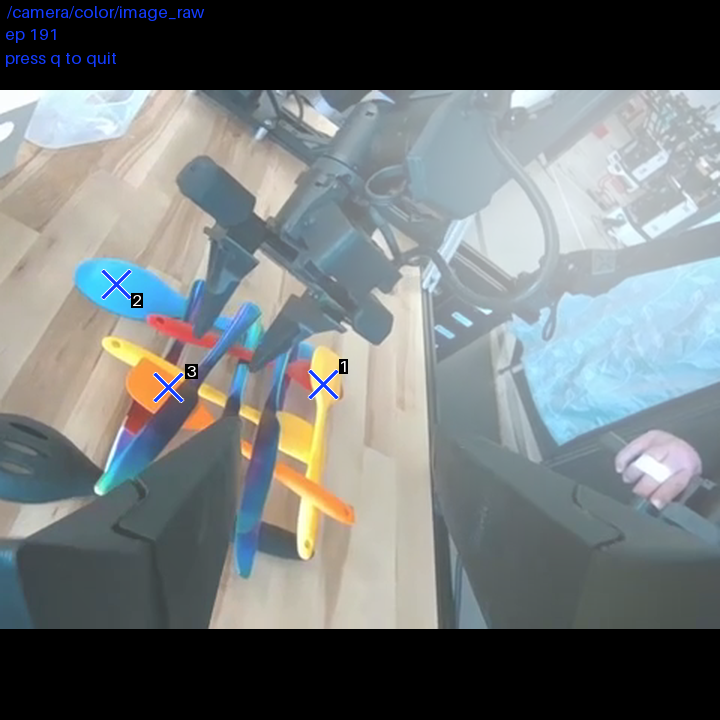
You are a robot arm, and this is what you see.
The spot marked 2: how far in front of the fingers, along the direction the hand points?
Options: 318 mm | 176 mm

318 mm

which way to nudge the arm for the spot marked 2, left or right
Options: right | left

left

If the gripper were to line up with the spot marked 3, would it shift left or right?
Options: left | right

left

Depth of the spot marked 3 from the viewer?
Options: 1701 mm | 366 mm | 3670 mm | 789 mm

366 mm

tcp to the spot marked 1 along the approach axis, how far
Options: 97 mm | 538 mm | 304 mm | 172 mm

304 mm

